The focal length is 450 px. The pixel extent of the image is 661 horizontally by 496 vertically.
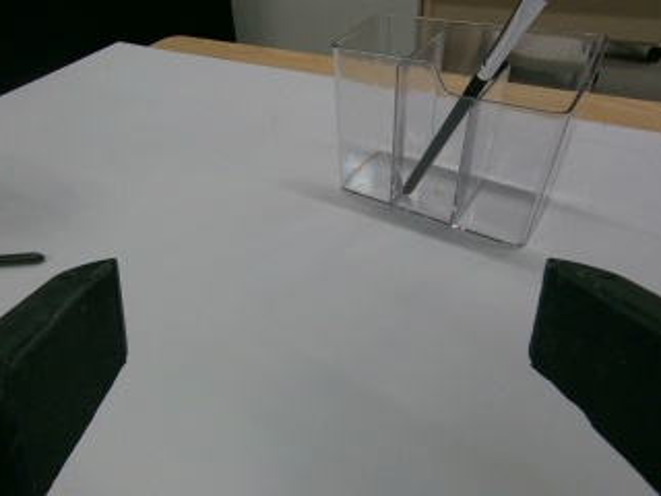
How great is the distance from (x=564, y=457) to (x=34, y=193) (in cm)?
39.4

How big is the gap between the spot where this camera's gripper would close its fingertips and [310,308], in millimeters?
137

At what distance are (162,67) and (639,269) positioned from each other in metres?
0.519

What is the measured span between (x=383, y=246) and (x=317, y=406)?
111mm

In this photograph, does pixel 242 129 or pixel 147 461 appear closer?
pixel 147 461

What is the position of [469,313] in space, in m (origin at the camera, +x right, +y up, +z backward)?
(0.072, -0.034, -0.241)

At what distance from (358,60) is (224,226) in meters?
0.135

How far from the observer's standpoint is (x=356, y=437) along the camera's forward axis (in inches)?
7.66

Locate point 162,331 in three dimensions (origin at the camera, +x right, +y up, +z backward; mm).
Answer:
(-93, -46, -240)

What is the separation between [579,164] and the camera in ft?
1.087

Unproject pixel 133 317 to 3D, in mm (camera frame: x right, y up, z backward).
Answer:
(-113, -40, -248)

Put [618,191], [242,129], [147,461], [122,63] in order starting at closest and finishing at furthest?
[147,461]
[618,191]
[242,129]
[122,63]

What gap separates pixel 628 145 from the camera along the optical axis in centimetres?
34.5

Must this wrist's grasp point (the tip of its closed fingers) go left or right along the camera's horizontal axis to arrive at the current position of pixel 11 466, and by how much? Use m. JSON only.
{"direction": "left", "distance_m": 0.040}

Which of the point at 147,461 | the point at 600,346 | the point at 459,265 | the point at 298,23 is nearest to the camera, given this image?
the point at 600,346

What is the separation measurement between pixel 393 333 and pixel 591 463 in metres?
0.094

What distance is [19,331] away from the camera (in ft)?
0.194

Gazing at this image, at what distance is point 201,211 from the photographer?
0.316 m

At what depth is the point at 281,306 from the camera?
0.817ft

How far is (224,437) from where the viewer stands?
0.642 feet

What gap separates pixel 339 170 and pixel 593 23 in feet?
4.163

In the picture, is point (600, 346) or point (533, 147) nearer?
point (600, 346)

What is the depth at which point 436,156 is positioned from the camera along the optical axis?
26.2 cm

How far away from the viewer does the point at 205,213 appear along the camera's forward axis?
31.4 centimetres

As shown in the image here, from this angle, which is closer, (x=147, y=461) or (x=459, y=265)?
(x=147, y=461)

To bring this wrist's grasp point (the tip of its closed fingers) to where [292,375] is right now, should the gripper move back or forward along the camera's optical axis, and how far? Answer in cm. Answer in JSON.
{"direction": "forward", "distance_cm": 10.5}

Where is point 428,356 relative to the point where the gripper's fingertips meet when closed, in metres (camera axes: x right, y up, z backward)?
(0.049, -0.046, -0.110)
